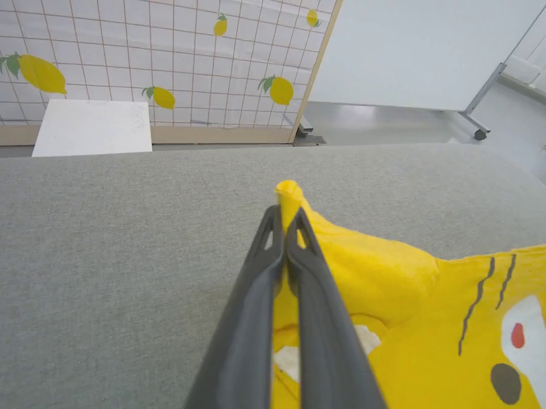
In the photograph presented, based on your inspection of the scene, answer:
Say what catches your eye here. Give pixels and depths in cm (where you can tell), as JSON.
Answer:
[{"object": "lemon-printed grid panel", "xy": [111, 51], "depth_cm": 60.0}, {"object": "yellow cloth", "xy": [401, 318]}, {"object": "white board", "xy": [93, 125], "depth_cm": 61.6}]

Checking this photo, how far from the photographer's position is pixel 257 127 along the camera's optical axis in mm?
905

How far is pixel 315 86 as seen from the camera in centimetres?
106.0

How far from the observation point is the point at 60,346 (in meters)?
0.163

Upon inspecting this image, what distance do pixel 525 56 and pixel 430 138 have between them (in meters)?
2.282

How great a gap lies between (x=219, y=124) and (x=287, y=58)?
0.904 ft

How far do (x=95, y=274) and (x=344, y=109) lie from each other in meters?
1.328

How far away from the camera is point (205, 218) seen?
0.827 ft

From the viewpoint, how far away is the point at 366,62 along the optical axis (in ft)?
3.468

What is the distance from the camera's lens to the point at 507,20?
3.693 ft

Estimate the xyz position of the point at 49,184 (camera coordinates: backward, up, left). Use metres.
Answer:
(-0.242, 0.018, 0.199)

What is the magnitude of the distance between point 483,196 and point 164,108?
749mm

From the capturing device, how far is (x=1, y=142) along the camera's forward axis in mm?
667

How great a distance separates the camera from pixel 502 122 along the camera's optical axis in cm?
183.4

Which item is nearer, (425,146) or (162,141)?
(425,146)

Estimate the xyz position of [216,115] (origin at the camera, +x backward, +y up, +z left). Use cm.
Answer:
(-82.0, 26.8, 16.9)

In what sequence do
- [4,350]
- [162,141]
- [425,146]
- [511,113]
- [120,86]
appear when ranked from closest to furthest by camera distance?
[4,350] < [425,146] < [120,86] < [162,141] < [511,113]

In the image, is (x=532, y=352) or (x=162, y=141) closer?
(x=532, y=352)
